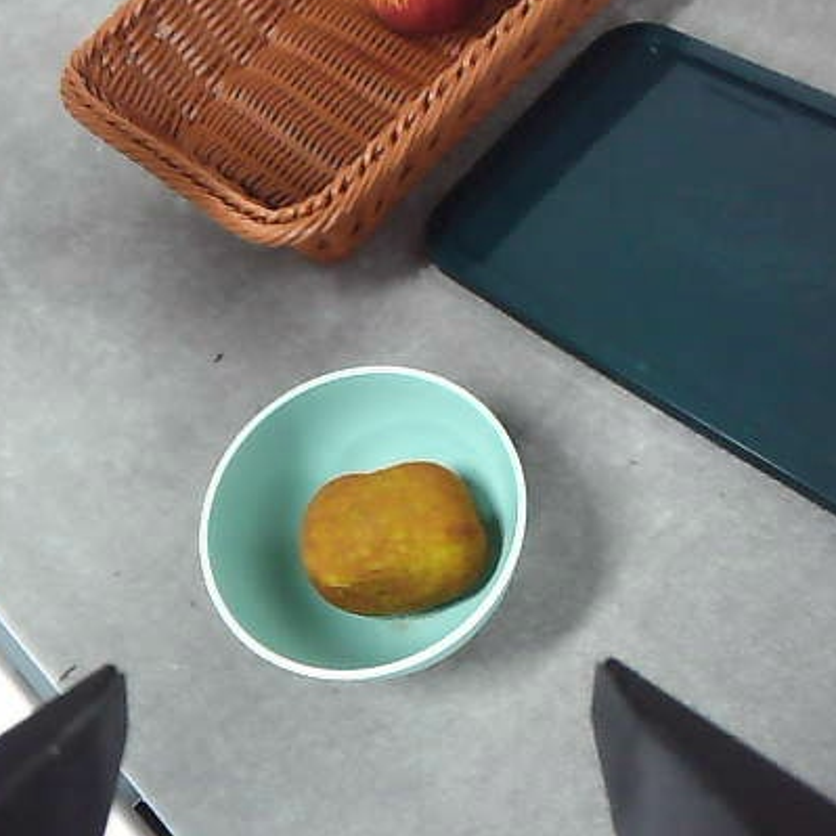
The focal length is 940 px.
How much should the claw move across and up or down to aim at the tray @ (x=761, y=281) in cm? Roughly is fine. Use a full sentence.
In its own frame, the gripper should go toward the tray by 16 centimeters to the right and 0 centimeters up.
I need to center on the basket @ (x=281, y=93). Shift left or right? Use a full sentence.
To bring the tool in line with the basket, nudge it left.
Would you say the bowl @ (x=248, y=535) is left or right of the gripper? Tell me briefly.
The bowl lies to the gripper's left.
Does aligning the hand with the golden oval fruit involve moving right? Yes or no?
Yes
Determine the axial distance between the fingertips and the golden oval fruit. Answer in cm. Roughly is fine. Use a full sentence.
Projected onto the approach axis, the distance from the fingertips to the golden oval fruit comes to 20 centimeters.
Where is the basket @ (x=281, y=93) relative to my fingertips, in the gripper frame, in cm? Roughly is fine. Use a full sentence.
You'd move 4 centimeters to the left, 7 centimeters up and 44 centimeters forward.
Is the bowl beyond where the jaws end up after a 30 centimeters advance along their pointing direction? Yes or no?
No
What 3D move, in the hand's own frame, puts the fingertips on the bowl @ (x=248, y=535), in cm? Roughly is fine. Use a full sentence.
Go 4 centimeters to the left, 9 centimeters down and 23 centimeters forward.
